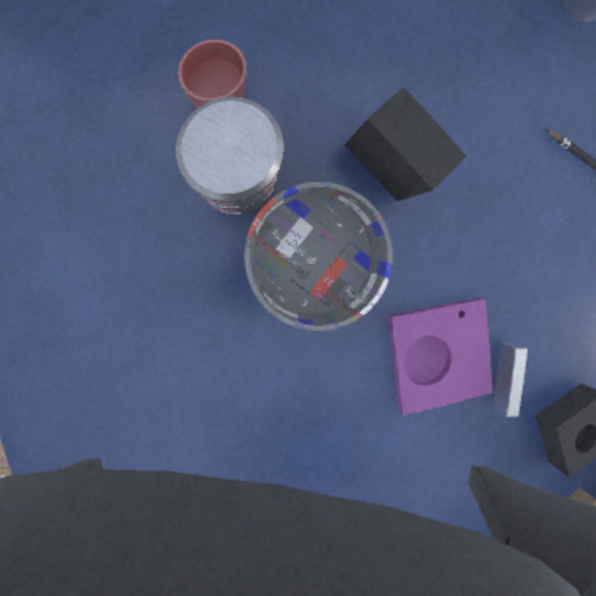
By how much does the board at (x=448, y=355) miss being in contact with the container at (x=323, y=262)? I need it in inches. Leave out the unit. 1.2
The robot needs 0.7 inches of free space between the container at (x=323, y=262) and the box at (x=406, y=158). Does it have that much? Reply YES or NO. YES
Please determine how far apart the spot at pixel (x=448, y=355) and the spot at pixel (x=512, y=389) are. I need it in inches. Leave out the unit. 2.8
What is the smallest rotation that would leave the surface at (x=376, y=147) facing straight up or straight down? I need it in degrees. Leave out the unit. 90
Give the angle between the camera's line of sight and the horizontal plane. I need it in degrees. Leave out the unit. 82
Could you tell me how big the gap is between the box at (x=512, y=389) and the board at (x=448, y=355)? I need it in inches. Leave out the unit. 0.4
